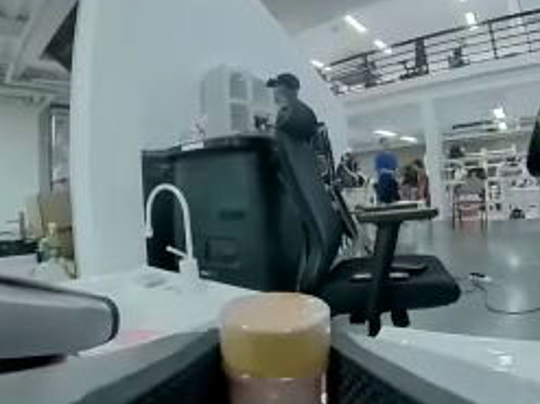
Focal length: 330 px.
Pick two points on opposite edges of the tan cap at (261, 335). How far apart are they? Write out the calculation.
Actual size ~ 3.1 cm
Endpoints: (219, 335), (329, 335)
Size in the image = 329 - 219 = 110 px
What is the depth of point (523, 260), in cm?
239.9
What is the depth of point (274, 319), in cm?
8.9
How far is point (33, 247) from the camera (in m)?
1.547
